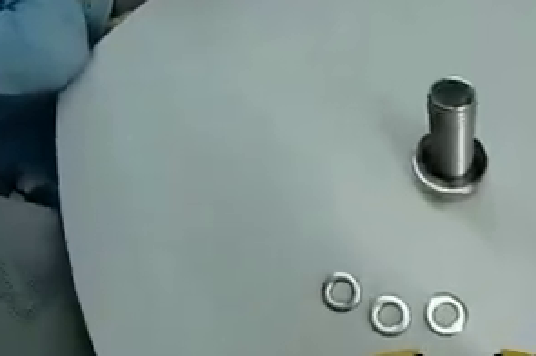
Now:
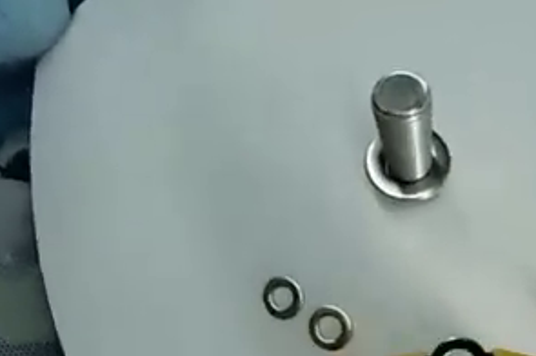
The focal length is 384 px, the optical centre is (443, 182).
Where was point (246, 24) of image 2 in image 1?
[279, 53]
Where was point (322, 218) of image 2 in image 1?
[373, 218]
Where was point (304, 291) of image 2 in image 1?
[361, 285]
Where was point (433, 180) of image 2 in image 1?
[474, 176]
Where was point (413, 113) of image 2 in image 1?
[463, 109]
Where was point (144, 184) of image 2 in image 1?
[189, 200]
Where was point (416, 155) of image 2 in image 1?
[463, 151]
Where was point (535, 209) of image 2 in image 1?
out of view
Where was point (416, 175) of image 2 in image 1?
[460, 171]
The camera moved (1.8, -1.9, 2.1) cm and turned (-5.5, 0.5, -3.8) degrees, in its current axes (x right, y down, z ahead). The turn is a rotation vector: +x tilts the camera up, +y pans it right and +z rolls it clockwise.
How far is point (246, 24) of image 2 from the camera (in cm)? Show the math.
Same point in image 1: (279, 53)
Lens distortion: too large to triangulate
Depth ~ 21.6 cm
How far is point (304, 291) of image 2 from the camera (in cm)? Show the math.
Same point in image 1: (361, 285)
Lens distortion: too large to triangulate
Depth ~ 15.7 cm
